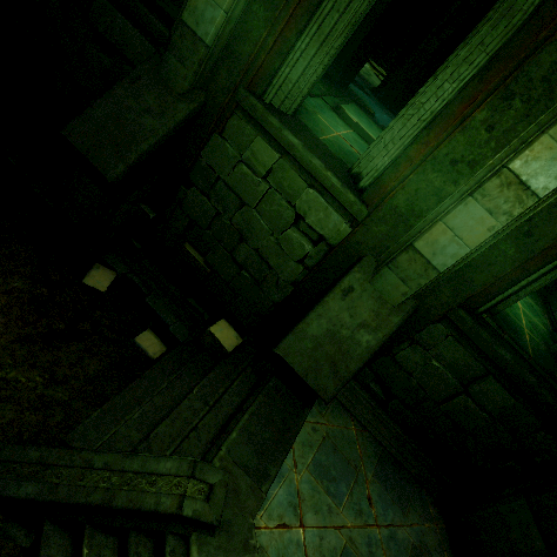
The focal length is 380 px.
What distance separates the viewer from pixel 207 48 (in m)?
4.63

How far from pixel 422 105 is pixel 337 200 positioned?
59.7 inches

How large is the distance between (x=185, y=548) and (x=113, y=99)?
5.23 m

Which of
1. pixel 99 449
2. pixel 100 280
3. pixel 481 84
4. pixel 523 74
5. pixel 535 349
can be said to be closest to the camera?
pixel 523 74

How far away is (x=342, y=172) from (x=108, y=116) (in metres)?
3.21

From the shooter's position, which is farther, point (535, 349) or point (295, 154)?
point (535, 349)

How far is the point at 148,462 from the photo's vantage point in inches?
151

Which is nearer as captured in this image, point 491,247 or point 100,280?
point 491,247

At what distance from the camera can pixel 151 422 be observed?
15.4 ft

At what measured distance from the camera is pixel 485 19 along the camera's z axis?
13.0 ft

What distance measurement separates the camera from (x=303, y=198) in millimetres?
5087

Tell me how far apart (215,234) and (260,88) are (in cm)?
225

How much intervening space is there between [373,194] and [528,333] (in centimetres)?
328

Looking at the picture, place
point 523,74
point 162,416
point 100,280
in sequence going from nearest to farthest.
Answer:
point 523,74 < point 162,416 < point 100,280

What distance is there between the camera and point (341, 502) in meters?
4.74

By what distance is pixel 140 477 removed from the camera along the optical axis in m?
3.76

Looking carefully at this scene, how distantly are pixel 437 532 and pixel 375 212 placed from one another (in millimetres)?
4550

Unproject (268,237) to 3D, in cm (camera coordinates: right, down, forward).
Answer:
(-15, -61, 551)

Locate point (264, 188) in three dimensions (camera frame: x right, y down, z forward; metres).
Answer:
(-0.19, -1.28, 5.23)

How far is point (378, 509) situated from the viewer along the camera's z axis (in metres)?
5.01

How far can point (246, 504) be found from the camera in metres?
4.04

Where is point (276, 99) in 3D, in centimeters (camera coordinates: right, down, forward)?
(-2, -250, 513)
